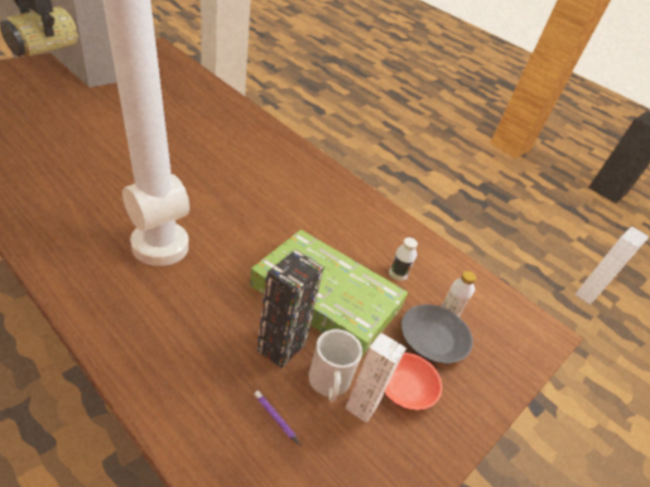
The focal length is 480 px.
From this vantage point, how far off is the plate at pixel 437,333?
Answer:
Estimated at 106.9 cm.
For the spot at pixel 453,313 and the box at pixel 374,376, how much farther from the camera is the first?
Answer:
About 30.0 cm further away.
camera to the bowl at pixel 414,382 distance pls
Answer:
Its depth is about 95.9 cm.
